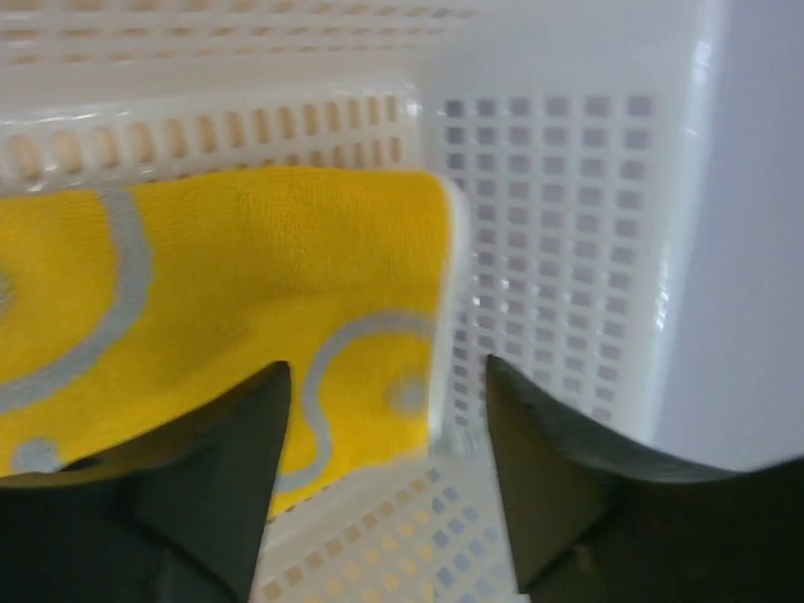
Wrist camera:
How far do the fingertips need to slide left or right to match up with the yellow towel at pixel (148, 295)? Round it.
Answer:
Measured left/right from the fingertips, the yellow towel sits 7 centimetres to the left.
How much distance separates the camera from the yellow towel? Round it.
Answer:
From where the picture was taken, the yellow towel is about 15 centimetres away.
